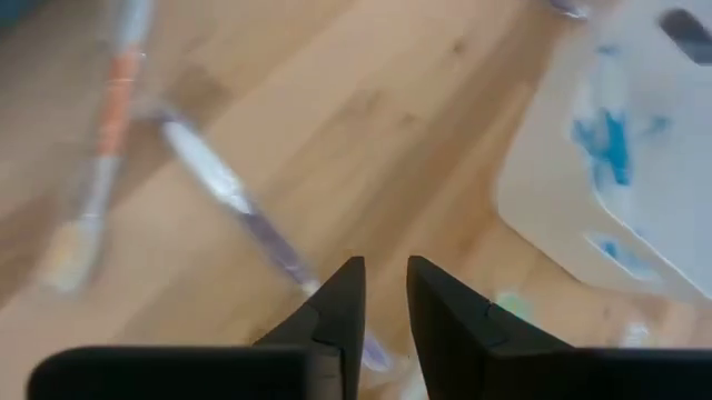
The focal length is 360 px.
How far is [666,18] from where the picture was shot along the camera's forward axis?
0.260 metres

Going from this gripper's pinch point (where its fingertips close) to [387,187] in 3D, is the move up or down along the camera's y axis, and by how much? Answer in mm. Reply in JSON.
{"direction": "up", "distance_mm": 29}

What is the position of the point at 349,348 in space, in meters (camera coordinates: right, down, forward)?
(-0.001, 0.025, 0.062)

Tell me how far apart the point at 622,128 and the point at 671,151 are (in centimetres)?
7.3

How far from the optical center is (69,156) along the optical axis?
173mm

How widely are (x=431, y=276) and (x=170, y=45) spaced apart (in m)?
0.194

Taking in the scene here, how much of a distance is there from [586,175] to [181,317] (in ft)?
0.708

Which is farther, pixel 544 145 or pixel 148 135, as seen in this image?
pixel 544 145

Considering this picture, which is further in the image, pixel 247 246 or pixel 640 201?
pixel 640 201

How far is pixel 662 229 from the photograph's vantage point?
27.5 cm

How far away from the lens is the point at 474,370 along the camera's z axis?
6.1 cm

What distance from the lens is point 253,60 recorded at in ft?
0.697

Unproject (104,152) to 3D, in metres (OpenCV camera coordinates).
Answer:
(-0.127, -0.025, 0.178)

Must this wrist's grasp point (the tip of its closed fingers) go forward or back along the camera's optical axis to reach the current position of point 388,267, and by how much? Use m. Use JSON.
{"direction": "forward", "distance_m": 0.112}

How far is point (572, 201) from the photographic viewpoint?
192mm

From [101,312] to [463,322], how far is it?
0.177 m

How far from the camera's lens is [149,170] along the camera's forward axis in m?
0.185

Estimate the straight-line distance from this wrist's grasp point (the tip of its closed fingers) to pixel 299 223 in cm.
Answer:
10.7

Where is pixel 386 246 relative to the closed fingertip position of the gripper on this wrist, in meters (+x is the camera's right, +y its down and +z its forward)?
(0.007, 0.007, 0.114)

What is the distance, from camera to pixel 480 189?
0.833ft

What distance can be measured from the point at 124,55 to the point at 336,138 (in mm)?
121

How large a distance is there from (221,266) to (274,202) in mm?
44

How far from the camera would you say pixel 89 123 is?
178mm

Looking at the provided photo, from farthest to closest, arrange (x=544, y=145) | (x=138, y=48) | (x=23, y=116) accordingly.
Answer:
(x=544, y=145) → (x=138, y=48) → (x=23, y=116)

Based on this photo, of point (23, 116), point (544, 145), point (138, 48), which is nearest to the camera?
point (23, 116)

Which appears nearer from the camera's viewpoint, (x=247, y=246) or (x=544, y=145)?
(x=247, y=246)

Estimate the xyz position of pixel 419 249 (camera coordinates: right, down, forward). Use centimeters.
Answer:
(3.9, 2.9, 23.1)
